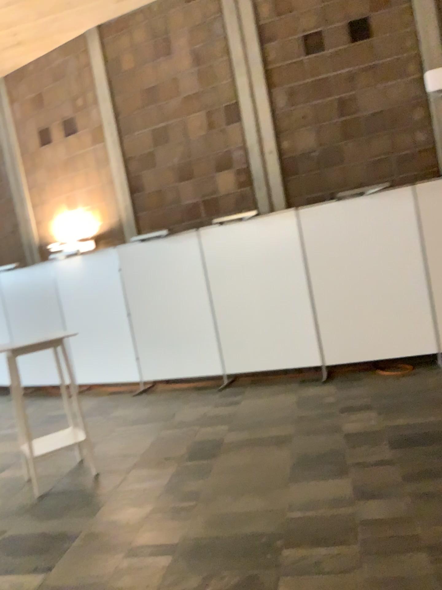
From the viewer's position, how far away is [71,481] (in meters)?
3.97

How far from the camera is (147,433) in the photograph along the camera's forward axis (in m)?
4.74

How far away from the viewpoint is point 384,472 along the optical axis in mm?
3184

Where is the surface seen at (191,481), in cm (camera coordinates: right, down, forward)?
(-21, 139, 357)

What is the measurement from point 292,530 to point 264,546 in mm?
192

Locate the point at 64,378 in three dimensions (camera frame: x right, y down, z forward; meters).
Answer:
(-1.26, 0.72, 4.01)

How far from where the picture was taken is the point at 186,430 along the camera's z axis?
464 cm

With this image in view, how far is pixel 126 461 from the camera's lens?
414 centimetres

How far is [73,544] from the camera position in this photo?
3018 millimetres

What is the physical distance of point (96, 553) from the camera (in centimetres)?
288

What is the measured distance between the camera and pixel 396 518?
268 cm

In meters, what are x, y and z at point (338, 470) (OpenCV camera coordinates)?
(0.80, 1.22, 3.32)

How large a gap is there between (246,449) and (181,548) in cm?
128

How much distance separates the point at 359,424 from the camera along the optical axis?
4.06m
